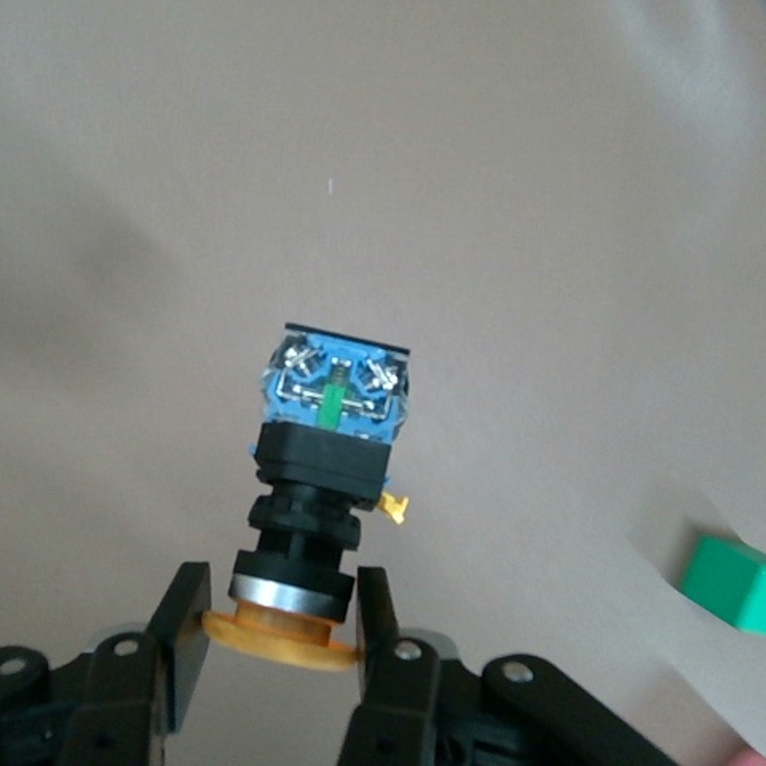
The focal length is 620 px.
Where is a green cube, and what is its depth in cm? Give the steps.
Position in the image: (754, 591)
Edge pixels: (727, 621), (760, 552)
Size in the image = √((760 - 727)² + (621 - 552)²) = 76 px
Actual size ≈ 5.4 cm
Distance from the camera = focal length · actual size / size in the image = 620 · 5.4 / 76 = 44.1 cm
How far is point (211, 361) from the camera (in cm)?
32.8
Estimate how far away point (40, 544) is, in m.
0.33
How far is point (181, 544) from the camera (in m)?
0.35
